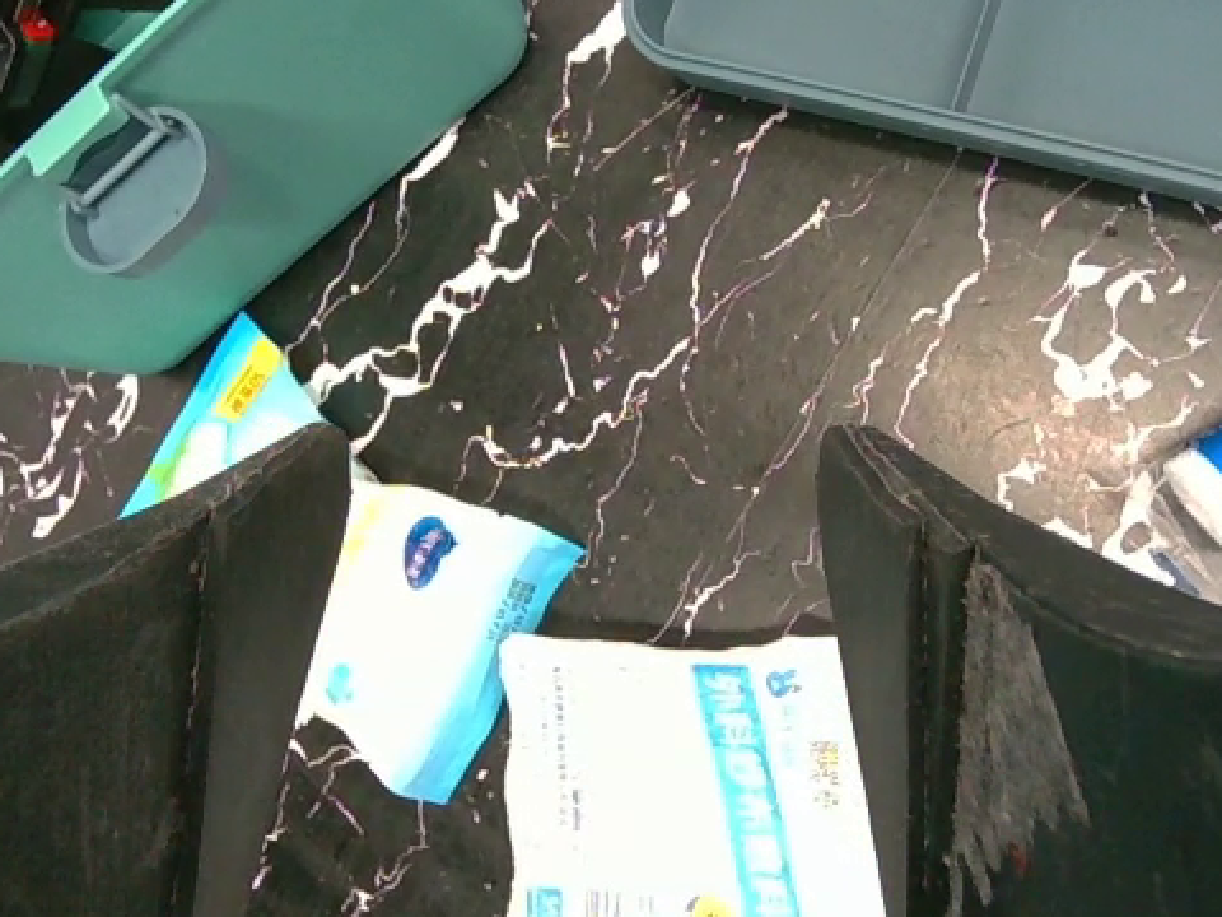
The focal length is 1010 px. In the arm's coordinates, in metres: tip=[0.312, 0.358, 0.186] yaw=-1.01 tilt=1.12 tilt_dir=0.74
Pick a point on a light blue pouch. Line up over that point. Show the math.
Light blue pouch: pixel (439, 576)
Where the gripper would land: (791, 492)
Offset right in the image ≈ -0.106 m
Offset up in the image ≈ -0.024 m
Image right, in the arm's axes = (cos(yaw), sin(yaw)) = (cos(-1.01), sin(-1.01)) = (0.532, -0.847)
Image up, in the arm's axes = (-sin(yaw), cos(yaw)) = (0.847, 0.532)
Move = offset right × image right + offset up × image up = -0.106 × (0.532, -0.847) + (-0.024) × (0.847, 0.532) = (-0.077, 0.077) m
Target = tip + move = (0.312, 0.358) + (-0.077, 0.077) = (0.235, 0.435) m
Length of the move = √((-0.077)² + 0.077²) = 0.109 m
Already lined up (within 0.02 m)? 0.109 ≥ 0.02, so no
